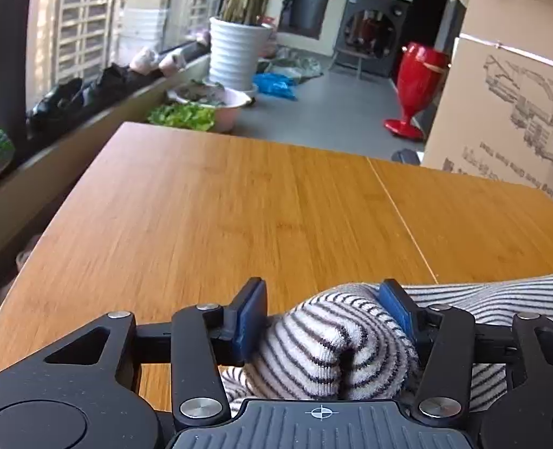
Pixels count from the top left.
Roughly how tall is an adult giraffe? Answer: About 5 metres
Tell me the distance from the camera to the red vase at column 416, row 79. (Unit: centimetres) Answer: 197.5 centimeters
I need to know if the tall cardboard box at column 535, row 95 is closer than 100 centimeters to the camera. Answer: Yes
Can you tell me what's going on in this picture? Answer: A gripper is over a bunched-up striped cloth on a wooden surface, with potted plants, a red vase-like object and a cardboard box behind it.
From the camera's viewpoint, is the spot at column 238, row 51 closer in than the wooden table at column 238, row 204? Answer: No
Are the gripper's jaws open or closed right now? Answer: Open, around bunched cloth
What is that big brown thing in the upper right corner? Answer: A cardboard box
